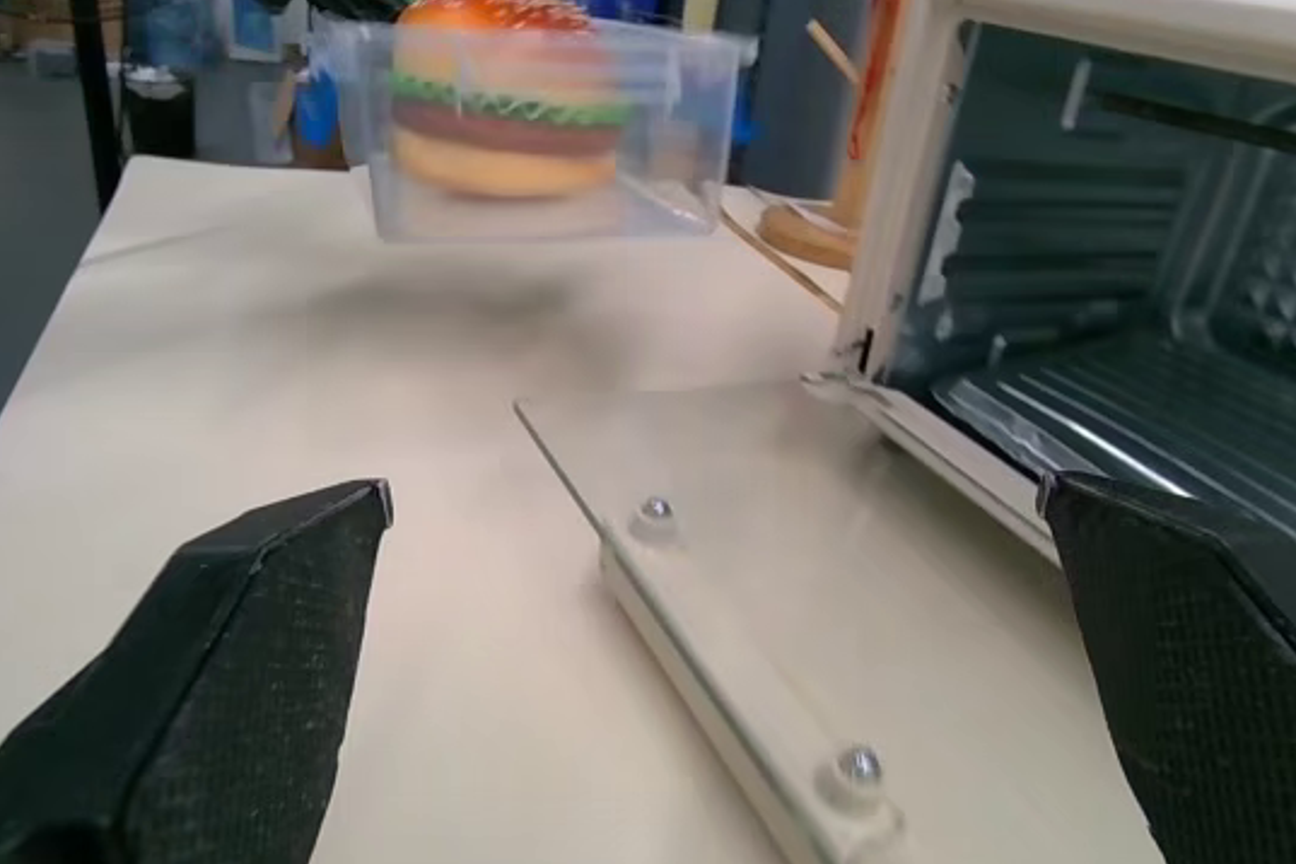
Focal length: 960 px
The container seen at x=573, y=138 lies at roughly 36.9 centimeters from the camera.
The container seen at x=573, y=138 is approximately 8.1 centimeters in width.
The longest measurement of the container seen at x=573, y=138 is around 15.2 centimeters.
